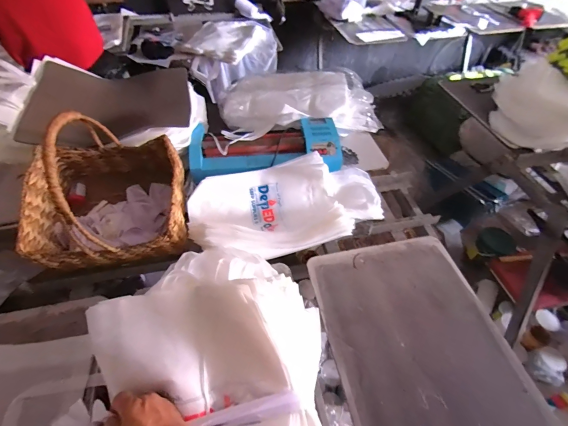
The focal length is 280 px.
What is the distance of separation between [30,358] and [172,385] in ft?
1.442

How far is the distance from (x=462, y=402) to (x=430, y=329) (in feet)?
0.466

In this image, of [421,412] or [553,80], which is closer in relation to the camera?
[421,412]

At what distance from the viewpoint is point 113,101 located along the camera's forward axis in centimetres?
90.0

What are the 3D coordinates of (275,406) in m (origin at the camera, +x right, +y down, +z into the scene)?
(-0.012, 0.291, 0.427)

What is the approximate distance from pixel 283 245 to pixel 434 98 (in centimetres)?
218.9

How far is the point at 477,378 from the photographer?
59.7 cm

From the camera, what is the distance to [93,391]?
594 millimetres

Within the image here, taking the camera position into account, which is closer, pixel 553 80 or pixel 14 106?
pixel 14 106

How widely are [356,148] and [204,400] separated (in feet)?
3.124

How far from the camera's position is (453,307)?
684 millimetres

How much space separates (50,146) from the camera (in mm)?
537

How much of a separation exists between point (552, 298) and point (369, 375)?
143.4 cm

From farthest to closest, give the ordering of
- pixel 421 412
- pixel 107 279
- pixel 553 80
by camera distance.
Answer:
pixel 553 80, pixel 107 279, pixel 421 412

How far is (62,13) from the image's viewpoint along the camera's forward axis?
3.764 ft

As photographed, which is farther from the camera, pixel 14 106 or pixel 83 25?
pixel 83 25

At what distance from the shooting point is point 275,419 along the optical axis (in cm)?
41.3

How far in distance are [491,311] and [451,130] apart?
54.80 inches

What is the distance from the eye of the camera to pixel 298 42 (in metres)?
2.460

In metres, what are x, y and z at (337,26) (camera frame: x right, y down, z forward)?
(0.399, -1.381, 2.111)

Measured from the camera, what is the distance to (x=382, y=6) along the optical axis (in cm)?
227.8

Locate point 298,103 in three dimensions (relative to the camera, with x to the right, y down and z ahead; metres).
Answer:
(0.059, -0.437, 1.133)

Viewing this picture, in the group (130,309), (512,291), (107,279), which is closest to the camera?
(130,309)
